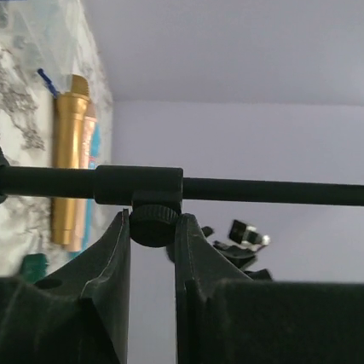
the spot at pixel (161, 14) distance from lens: 67 centimetres
closer to camera (the spot at pixel (266, 144) vs the spot at pixel (141, 200)): the spot at pixel (141, 200)
farther item, the spot at pixel (123, 282) vs the spot at pixel (215, 160): the spot at pixel (215, 160)
camera range to the spot at pixel (250, 165): 106 centimetres
the spot at pixel (122, 161) depth from viewpoint: 103 centimetres
